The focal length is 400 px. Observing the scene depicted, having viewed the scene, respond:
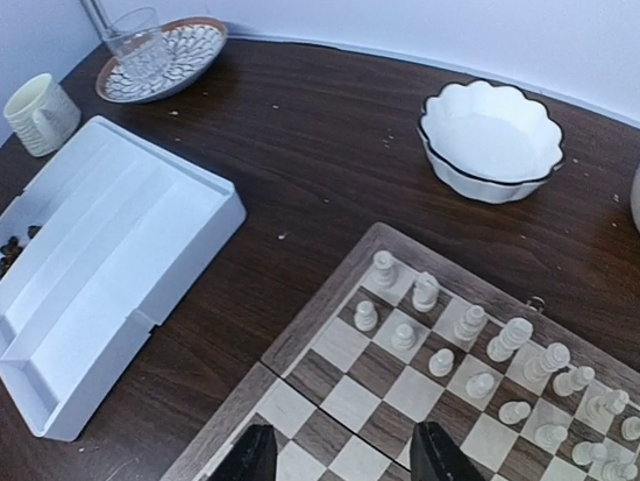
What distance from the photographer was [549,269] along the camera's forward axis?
295 mm

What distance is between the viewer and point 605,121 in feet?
1.220

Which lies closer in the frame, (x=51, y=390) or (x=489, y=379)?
(x=489, y=379)

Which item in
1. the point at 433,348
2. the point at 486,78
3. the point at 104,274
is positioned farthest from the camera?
the point at 486,78

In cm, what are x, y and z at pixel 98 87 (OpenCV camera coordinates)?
(-32.0, -21.5, 47.7)

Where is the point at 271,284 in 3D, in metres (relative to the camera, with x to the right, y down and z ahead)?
(-0.040, 0.037, 0.327)

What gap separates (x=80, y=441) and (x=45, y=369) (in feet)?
0.272

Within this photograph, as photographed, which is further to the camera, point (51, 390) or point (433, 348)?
point (51, 390)

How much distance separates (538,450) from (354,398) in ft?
0.427

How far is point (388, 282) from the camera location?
0.913 ft

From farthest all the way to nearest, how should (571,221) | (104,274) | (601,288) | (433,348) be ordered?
(104,274) > (571,221) > (601,288) > (433,348)

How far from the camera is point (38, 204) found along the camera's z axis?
1.347 ft

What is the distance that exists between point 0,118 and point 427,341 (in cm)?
78.4

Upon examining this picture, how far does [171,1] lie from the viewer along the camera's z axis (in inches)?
22.28

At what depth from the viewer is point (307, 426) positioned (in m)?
0.240

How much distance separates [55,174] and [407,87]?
17.54 inches

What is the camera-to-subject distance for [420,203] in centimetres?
34.7

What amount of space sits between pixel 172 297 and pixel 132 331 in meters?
0.046

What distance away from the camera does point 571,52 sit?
36.5 cm

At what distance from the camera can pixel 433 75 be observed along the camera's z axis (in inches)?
17.34

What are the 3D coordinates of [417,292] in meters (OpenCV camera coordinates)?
(0.064, 0.035, 0.255)

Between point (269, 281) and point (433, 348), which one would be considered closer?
point (433, 348)

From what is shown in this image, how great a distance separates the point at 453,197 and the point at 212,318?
238 millimetres
